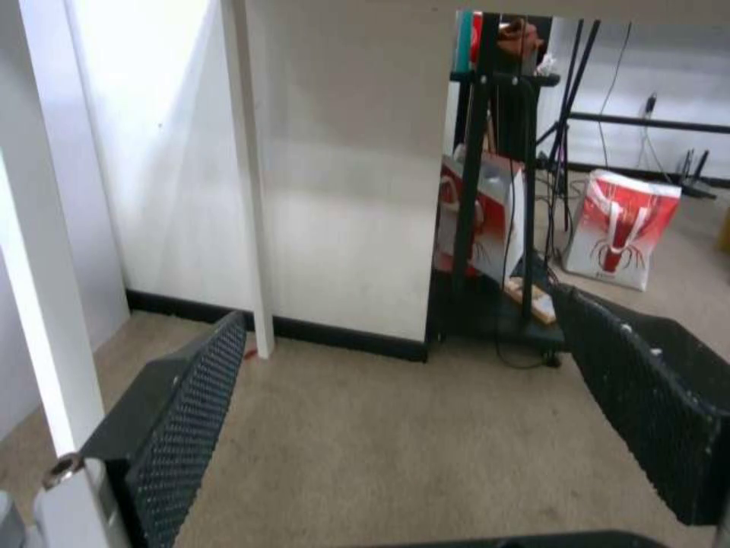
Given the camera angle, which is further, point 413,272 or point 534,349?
point 534,349

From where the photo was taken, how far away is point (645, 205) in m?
1.32

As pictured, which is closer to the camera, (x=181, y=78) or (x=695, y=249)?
(x=181, y=78)

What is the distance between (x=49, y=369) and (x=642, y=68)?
3.23 m

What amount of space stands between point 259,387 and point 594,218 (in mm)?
1278

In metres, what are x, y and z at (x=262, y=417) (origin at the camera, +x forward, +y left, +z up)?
(0.850, 0.244, -0.234)

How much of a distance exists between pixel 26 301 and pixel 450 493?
704 millimetres

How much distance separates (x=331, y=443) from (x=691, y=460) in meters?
0.79

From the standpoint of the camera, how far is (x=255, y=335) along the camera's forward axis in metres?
1.06

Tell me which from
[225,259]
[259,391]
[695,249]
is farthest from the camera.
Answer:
[695,249]

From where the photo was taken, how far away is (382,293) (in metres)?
0.98

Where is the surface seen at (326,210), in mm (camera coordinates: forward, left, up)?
(921, 104, 134)

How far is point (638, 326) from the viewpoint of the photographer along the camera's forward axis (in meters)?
0.09

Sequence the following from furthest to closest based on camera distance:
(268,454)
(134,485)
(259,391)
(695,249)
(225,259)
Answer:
(695,249) > (225,259) > (259,391) > (268,454) > (134,485)

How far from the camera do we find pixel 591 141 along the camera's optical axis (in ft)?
8.66

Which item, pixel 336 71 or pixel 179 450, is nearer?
pixel 179 450

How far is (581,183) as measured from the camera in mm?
2545

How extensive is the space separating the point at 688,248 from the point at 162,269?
2263 millimetres

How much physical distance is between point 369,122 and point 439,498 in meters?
0.62

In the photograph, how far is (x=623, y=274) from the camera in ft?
4.64

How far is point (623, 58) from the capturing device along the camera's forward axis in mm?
2461

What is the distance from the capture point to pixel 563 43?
93.96 inches

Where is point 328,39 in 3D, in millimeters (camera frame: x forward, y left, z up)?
(787, 86, 392)
